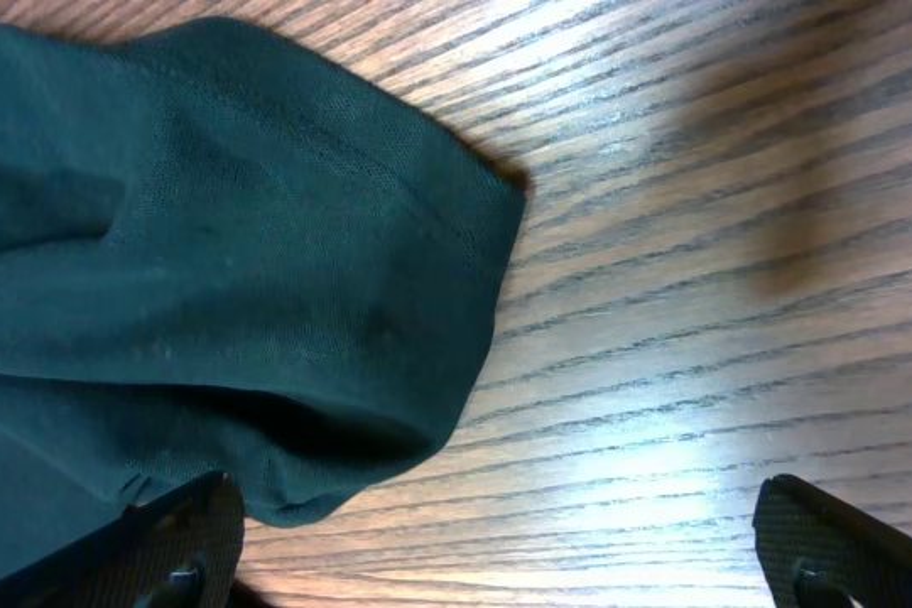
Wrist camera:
How should the jaws travel relative to themselves to get to the black garment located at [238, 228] in centimetres? Number only. Use signs: + is right and down and forward. (-6.7, -3.0, 6.3)
